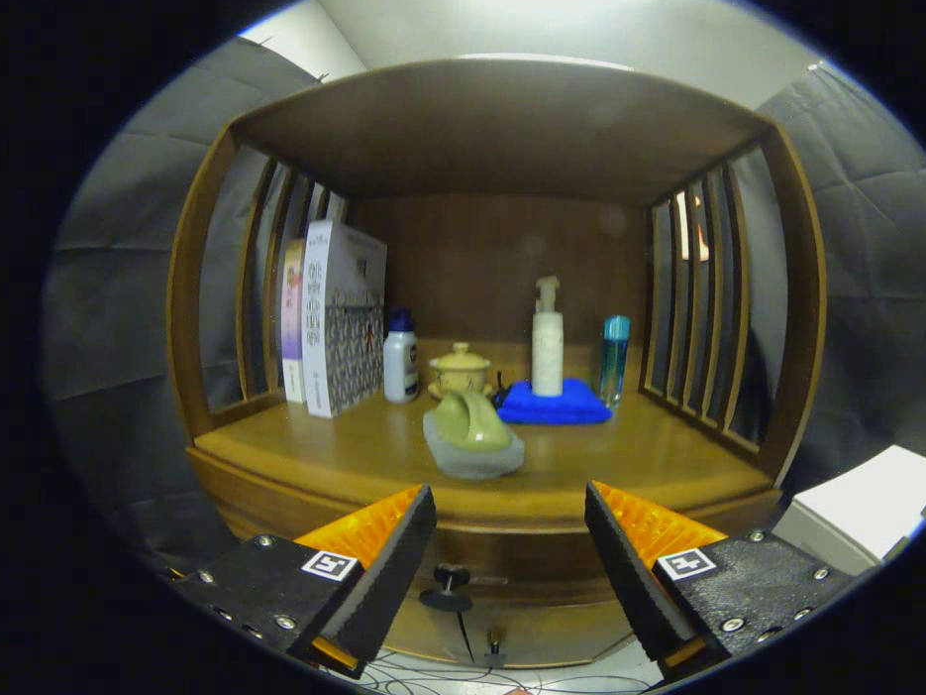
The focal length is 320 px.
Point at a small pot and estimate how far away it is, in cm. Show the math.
Location: (463, 366)
Opposite edges: (433, 372), (489, 367)
Apparent span = √((489 - 433)² + (372 - 367)²) = 56 px
Real span ≈ 7.2 cm
Depth = focal length · real span / apparent span = 320 · 7.2 / 56 = 41.1 cm
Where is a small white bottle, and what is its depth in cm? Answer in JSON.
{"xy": [401, 341], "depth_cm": 38.9}
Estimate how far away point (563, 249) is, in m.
0.498
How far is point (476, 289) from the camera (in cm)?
50.7
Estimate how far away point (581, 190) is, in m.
0.437
